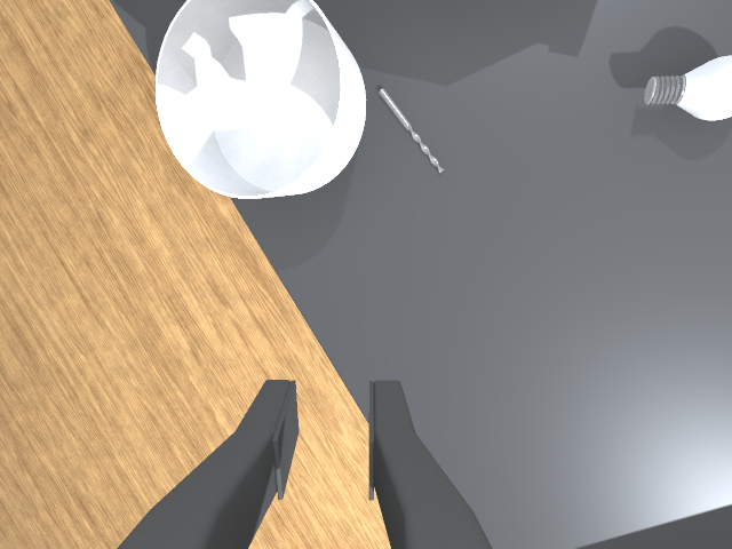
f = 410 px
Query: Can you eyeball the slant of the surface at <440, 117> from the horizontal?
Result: 0 deg.
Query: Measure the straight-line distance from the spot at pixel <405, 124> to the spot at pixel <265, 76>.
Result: 3.5 inches.
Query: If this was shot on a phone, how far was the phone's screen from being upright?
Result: 71 deg.
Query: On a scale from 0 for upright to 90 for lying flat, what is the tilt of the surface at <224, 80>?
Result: 90 deg.
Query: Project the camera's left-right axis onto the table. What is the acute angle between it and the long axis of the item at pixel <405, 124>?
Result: 52 deg.
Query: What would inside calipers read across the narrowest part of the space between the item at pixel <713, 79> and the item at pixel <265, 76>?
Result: 5.3 inches.
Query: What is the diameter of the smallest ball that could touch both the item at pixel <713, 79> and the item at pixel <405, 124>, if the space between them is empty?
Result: 3.8 inches.
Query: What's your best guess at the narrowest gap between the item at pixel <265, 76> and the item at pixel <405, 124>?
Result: 0.3 inches.
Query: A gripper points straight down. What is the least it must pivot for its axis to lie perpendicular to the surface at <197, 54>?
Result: 87 deg.
